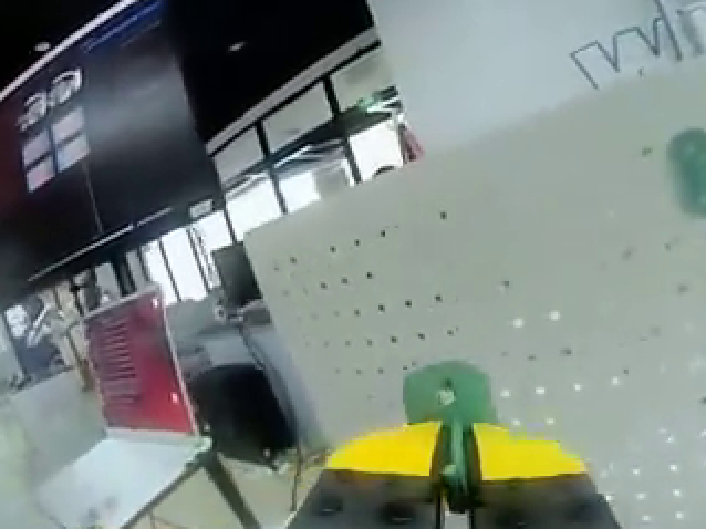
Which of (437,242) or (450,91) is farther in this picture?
(450,91)

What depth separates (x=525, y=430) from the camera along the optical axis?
0.30m

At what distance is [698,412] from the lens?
21.7cm

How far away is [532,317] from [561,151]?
10.3 cm

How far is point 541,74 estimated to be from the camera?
2.40 meters

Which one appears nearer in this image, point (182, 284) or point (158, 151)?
point (158, 151)

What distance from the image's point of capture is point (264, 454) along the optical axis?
247.1 centimetres

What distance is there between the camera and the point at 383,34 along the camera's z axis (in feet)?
9.46

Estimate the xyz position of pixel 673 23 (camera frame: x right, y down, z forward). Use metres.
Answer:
(1.290, -0.982, 1.402)

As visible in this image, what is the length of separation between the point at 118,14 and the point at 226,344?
2.54m

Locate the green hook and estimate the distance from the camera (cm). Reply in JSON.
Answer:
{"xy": [445, 390], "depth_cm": 12.9}

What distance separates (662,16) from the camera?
1.86m

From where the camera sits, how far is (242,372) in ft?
8.46

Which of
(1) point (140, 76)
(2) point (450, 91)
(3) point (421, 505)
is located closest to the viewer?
(3) point (421, 505)

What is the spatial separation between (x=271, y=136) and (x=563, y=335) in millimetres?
4941

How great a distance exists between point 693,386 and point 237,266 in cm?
293.3

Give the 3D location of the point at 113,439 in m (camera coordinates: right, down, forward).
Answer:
(-0.491, 0.356, 0.808)

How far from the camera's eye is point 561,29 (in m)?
2.25
